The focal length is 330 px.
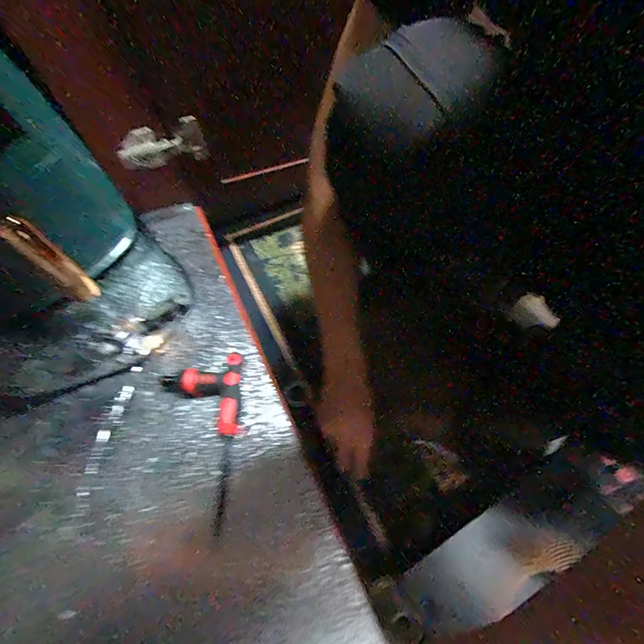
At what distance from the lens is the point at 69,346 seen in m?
0.45

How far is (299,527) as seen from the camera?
1.193 feet

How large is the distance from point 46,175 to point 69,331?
200mm

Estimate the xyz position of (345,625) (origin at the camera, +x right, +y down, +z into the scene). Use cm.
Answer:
(2.2, 28.3, 30.9)

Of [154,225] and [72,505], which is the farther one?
[154,225]

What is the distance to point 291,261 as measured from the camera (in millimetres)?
681

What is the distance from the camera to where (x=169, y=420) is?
0.41m

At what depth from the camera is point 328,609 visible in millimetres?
320

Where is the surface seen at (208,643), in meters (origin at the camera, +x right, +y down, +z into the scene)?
(-0.106, 0.302, 0.310)

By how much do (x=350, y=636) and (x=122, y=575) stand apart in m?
0.23

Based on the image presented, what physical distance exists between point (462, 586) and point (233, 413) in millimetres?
284

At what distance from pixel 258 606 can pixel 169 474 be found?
0.541ft

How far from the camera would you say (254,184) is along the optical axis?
0.67 meters

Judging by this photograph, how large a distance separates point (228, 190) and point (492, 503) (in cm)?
63.2

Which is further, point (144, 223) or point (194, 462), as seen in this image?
point (144, 223)

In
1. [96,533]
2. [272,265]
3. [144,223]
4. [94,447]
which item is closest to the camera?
[96,533]

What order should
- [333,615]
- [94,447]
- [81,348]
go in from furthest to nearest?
[81,348] > [94,447] > [333,615]

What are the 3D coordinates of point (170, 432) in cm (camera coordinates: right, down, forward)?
(-18.7, 13.6, 40.7)

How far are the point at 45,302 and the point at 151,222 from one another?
200 mm

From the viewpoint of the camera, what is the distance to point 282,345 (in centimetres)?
60.1

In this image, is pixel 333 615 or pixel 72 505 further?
pixel 72 505

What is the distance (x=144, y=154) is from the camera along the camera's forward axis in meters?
0.47

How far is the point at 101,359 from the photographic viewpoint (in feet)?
1.48
